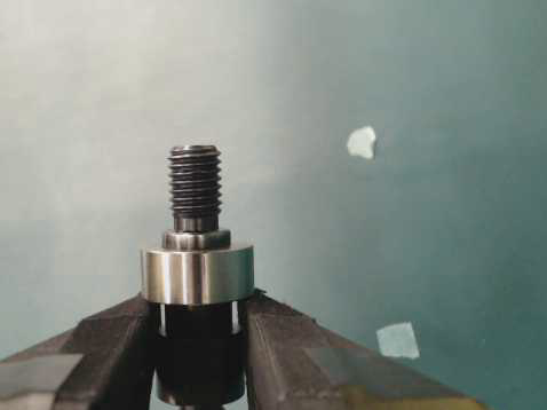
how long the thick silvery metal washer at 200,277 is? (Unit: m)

0.023m

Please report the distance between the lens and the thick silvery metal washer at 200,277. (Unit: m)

0.147m

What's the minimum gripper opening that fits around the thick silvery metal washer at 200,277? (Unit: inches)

0.4in

